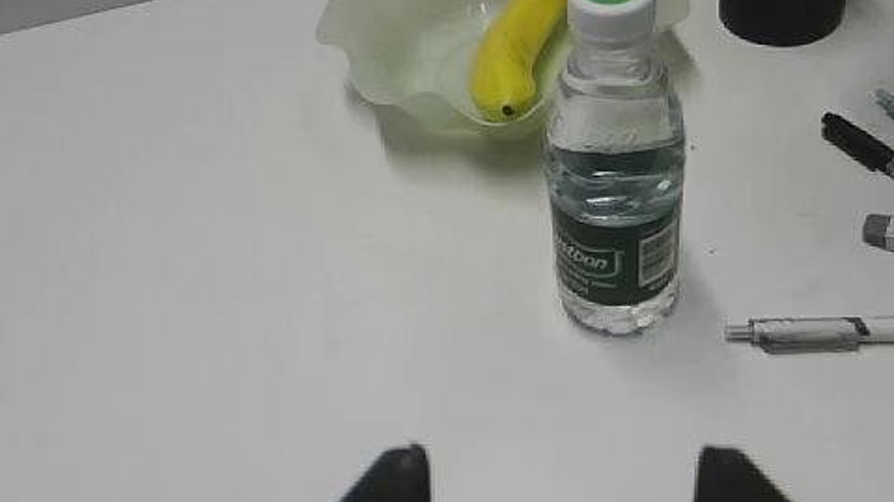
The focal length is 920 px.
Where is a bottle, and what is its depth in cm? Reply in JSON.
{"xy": [616, 191], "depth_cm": 36.3}
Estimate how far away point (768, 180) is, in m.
0.492
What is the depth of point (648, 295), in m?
0.410
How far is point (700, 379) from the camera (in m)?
0.412
